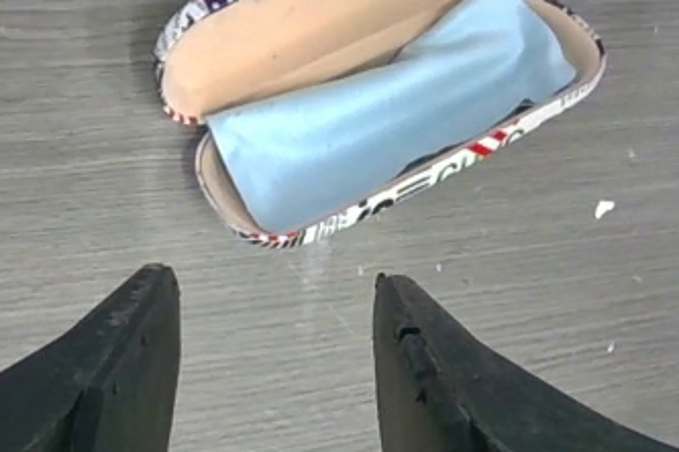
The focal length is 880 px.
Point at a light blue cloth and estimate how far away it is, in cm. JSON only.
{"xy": [321, 143], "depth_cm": 32.1}
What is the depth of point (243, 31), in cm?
29.1
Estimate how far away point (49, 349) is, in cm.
10.7
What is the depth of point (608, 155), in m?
0.384
